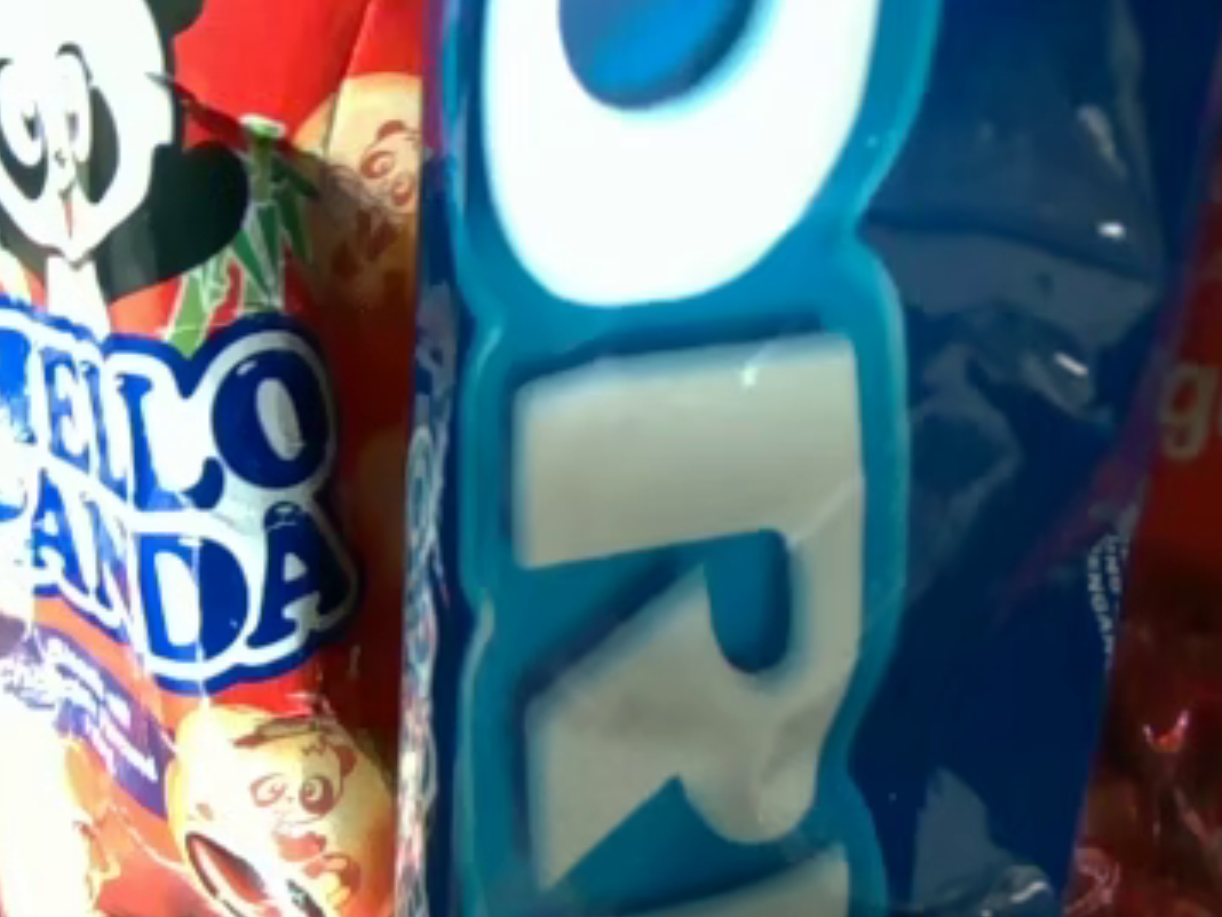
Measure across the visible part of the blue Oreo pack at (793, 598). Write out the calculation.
Physical size ≈ 3.6 cm
Edge pixels: (414, 583), (1111, 611)
Size in pixels = √((1111 − 414)² + (611 − 583)²) = 698 px
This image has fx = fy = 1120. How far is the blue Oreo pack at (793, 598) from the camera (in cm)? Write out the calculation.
Distance from the camera = focal length × physical size ÷ size in pixels = 1120 × 3.6 ÷ 698 = 5.8 cm
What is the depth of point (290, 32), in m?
0.075
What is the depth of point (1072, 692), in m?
0.058
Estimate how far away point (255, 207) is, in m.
0.075
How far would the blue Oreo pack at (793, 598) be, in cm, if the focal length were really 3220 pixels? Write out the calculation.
Distance from the camera = focal length × physical size ÷ size in pixels = 3220 × 3.6 ÷ 698 = 16.6 cm
